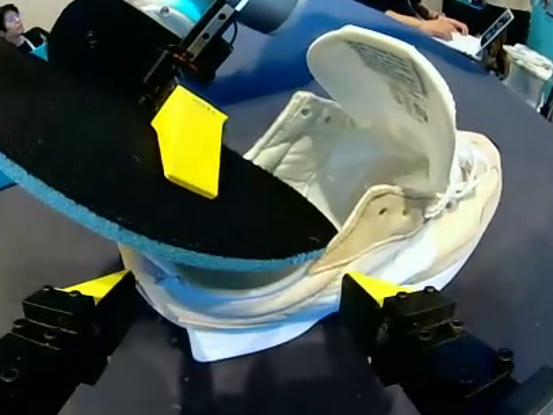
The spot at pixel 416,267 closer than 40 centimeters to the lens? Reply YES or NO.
YES
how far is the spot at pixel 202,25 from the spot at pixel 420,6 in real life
Approximately 144.3 centimeters.
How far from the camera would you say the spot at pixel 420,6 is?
Maybe 101.3 centimeters.
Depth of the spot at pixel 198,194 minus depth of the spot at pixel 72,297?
The gap is 2.7 centimeters.
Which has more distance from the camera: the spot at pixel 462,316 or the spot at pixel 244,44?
The spot at pixel 244,44 lies farther out.
